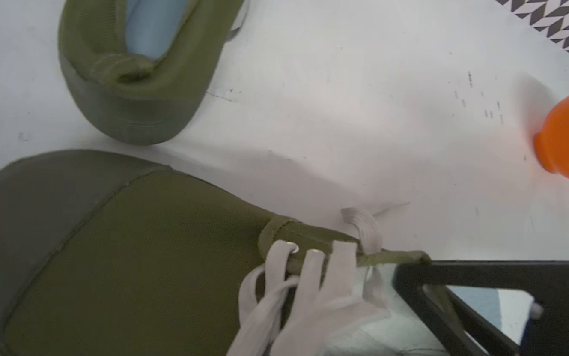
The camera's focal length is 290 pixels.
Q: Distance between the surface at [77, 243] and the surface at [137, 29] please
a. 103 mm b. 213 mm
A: a
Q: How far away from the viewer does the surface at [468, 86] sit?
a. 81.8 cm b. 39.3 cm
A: b
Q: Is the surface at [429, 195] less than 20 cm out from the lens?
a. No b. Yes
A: a
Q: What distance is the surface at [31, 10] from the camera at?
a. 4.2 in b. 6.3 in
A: b
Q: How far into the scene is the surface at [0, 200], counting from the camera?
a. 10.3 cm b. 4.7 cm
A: a
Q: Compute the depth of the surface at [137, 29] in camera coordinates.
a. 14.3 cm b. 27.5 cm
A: a
